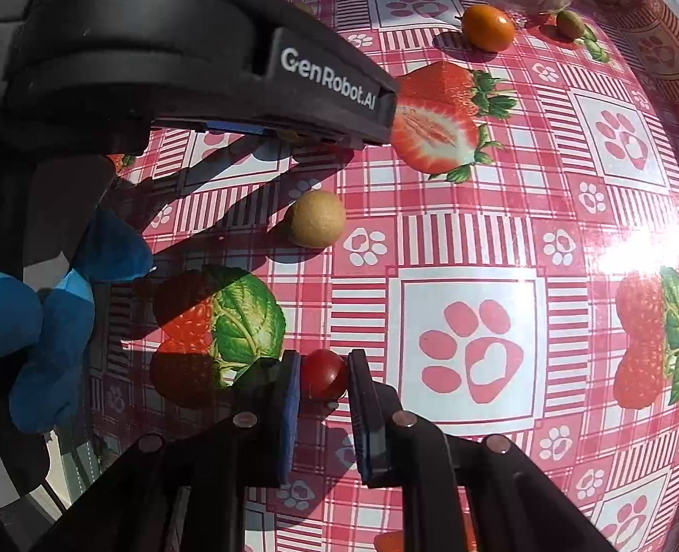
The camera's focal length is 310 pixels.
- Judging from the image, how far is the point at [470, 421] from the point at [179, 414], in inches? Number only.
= 5.6
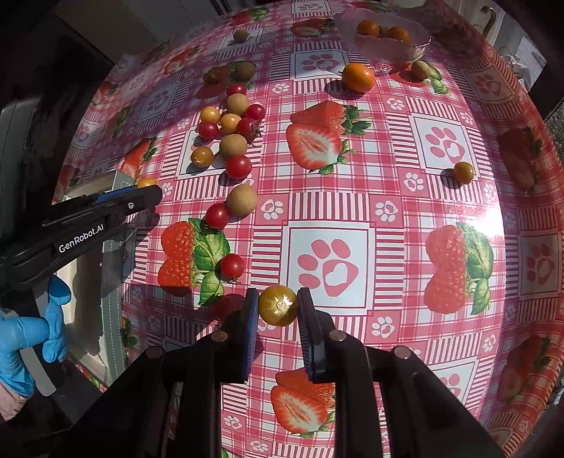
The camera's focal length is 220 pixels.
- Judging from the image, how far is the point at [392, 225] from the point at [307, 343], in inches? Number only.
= 5.2
